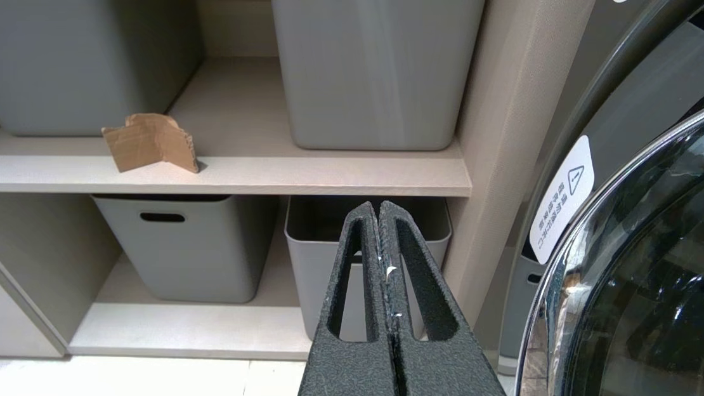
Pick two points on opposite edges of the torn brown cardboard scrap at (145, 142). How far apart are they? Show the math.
Physical span ≈ 11.3 cm
Endpoints: (106, 142), (192, 143)
Span in pixels = √((192 − 106)² + (143 − 142)²) = 86 px
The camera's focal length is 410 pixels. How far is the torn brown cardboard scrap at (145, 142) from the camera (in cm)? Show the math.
Distance = focal length × physical span / span in pixels = 410 × 11.3 / 86 = 53.9 cm
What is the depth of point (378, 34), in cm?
46.1
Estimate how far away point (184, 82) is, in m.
0.717
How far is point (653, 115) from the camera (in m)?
0.216
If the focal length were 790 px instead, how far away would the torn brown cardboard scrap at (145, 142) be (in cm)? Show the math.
Distance = focal length × physical span / span in pixels = 790 × 11.3 / 86 = 103.8 cm
